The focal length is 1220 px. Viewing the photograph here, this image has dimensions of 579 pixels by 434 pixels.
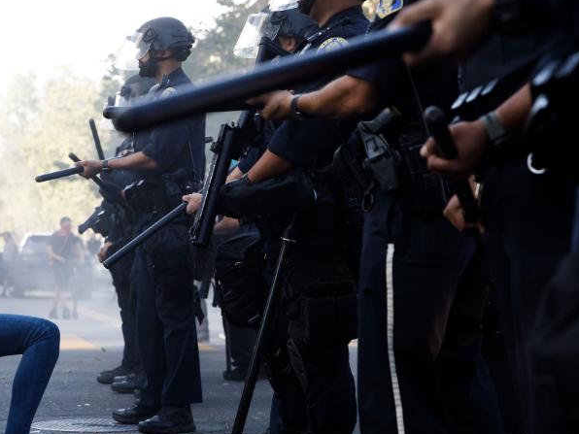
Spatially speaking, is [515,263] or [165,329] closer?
[515,263]

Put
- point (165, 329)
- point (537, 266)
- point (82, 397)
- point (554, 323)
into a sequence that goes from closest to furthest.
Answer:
point (554, 323) → point (537, 266) → point (165, 329) → point (82, 397)

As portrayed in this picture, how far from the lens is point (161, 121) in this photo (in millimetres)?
1929

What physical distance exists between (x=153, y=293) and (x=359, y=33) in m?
3.12

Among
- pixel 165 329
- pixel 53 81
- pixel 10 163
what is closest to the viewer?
pixel 165 329

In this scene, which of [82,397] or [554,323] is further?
[82,397]

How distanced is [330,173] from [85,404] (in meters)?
4.47

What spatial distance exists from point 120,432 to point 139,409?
0.35 m

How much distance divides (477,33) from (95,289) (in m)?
39.5

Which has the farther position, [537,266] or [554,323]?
[537,266]

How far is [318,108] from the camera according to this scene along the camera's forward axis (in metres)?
3.55

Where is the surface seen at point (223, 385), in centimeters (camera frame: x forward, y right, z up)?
(975, -52, -135)

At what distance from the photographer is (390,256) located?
361 centimetres

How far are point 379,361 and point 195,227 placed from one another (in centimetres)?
154

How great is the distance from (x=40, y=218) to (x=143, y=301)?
67.8m

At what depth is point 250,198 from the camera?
15.5 feet

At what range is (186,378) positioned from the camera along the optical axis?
6.74m

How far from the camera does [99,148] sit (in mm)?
9104

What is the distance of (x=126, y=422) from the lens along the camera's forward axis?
286 inches

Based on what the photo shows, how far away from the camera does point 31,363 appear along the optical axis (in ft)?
16.9

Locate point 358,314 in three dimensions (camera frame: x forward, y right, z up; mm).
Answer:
(3780, 213, -298)

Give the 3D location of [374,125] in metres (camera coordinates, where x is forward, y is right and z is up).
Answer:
(3.73, 0.26, 0.28)

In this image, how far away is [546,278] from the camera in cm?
245
